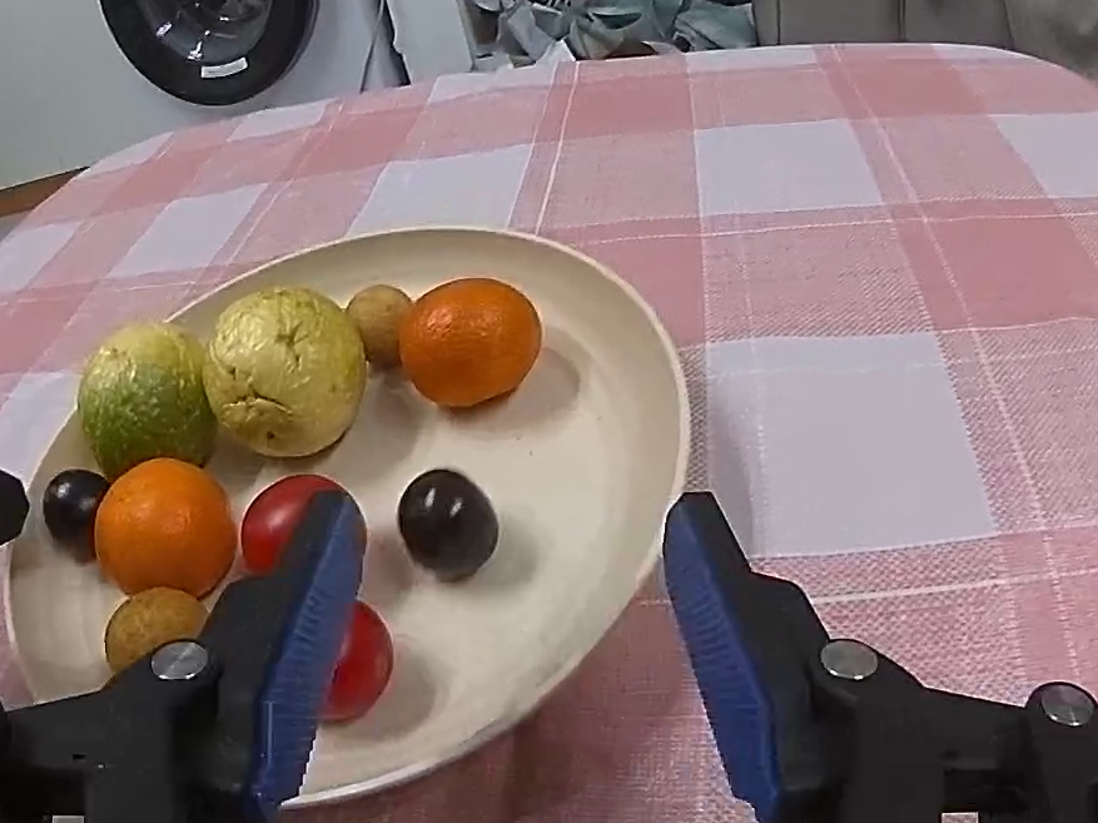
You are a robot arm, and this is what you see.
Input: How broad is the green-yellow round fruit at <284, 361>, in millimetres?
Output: 45 mm
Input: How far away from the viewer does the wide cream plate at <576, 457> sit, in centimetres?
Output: 20.0 cm
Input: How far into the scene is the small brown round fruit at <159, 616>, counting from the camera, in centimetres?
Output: 15.5 cm
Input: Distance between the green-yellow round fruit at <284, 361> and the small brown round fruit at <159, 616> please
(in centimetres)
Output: 7.4 cm
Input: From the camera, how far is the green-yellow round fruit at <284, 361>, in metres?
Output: 0.196 m
